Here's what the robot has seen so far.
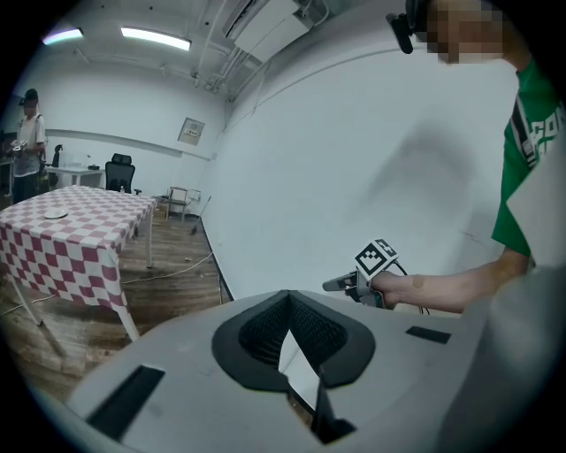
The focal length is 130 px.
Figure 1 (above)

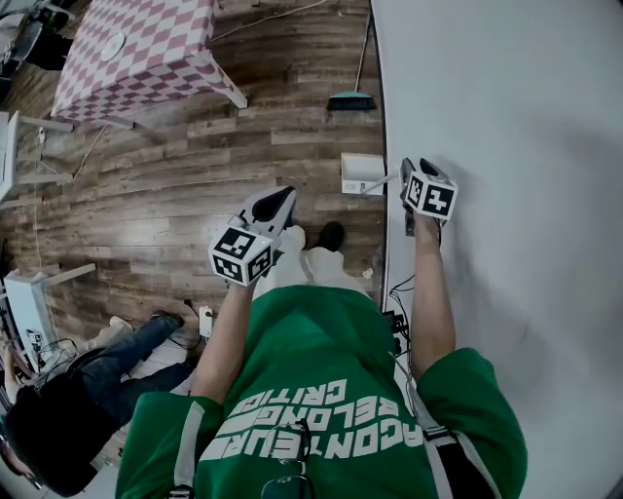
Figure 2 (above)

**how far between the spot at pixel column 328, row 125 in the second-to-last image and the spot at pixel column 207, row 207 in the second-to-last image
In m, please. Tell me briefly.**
I'd say 2.48 m.

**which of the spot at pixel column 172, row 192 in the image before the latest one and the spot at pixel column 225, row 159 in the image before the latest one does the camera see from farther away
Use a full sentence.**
The spot at pixel column 172, row 192 in the image before the latest one is more distant.

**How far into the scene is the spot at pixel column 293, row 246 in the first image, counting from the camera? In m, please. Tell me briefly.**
Around 0.69 m.

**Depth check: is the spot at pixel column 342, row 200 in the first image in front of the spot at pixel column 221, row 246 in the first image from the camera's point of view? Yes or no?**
Yes

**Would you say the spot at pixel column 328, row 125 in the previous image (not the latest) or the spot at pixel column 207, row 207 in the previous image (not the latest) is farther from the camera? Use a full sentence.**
I think the spot at pixel column 207, row 207 in the previous image (not the latest).

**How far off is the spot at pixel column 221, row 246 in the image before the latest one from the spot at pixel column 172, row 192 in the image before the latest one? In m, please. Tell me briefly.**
Close to 2.16 m.

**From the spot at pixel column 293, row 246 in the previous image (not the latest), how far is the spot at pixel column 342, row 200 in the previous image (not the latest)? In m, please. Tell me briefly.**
I get 0.34 m.

